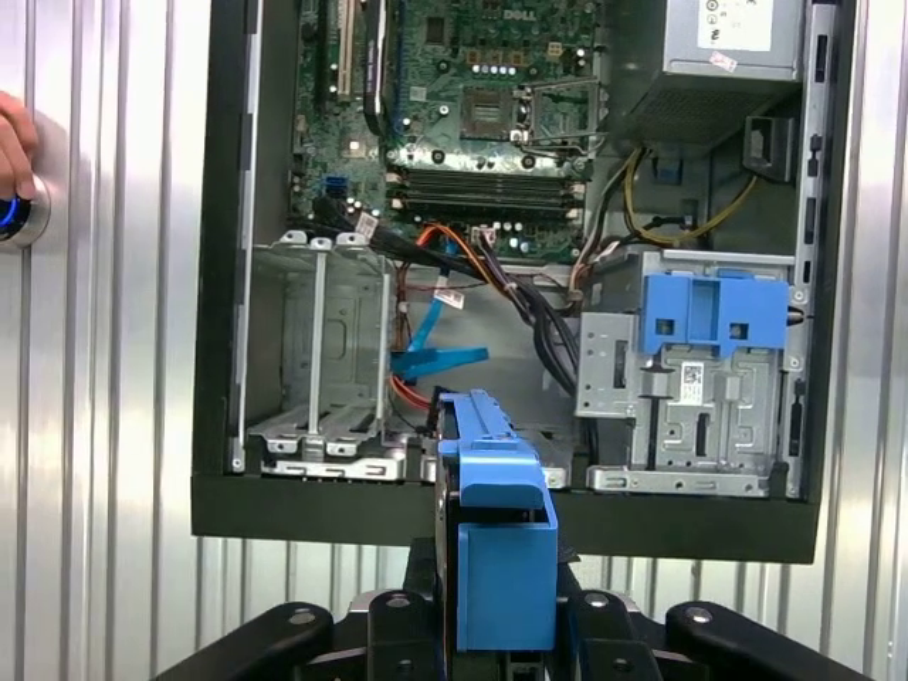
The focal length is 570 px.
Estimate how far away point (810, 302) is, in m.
0.322
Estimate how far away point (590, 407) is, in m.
0.327
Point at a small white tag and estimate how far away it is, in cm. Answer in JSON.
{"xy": [691, 369], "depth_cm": 32.7}
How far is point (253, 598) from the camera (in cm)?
49.8
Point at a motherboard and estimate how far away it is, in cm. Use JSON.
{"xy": [449, 112], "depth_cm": 46.6}
